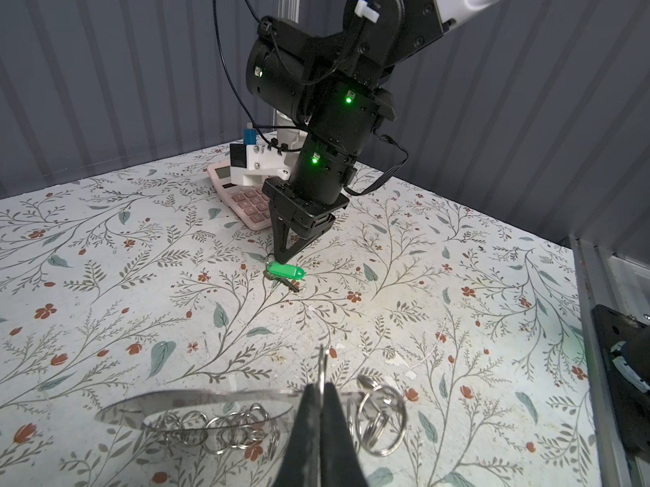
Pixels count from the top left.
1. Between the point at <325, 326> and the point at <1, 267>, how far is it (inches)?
roughly 13.9 in
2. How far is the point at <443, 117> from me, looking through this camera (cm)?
roughly 57.8 cm
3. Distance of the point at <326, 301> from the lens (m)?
roughly 0.323 m
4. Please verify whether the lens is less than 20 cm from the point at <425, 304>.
no
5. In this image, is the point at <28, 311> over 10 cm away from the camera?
yes
